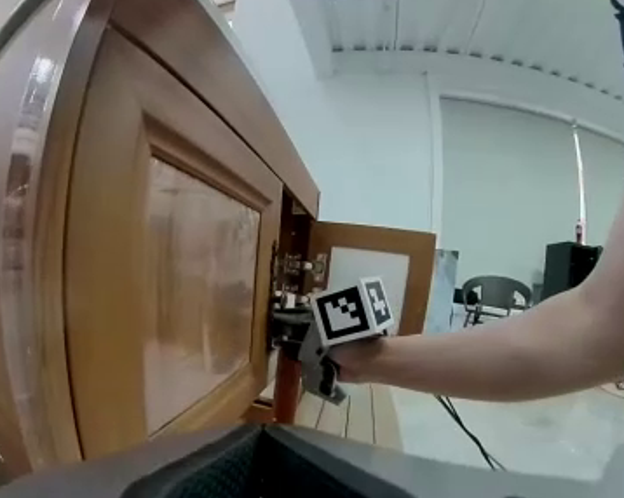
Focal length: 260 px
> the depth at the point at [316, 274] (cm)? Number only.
56.7
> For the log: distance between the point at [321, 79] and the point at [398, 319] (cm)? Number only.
294.1
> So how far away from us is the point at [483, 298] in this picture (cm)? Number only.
202.3
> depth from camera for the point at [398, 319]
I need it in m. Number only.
0.542
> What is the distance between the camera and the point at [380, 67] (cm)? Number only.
261.6
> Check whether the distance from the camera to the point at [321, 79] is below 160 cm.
No
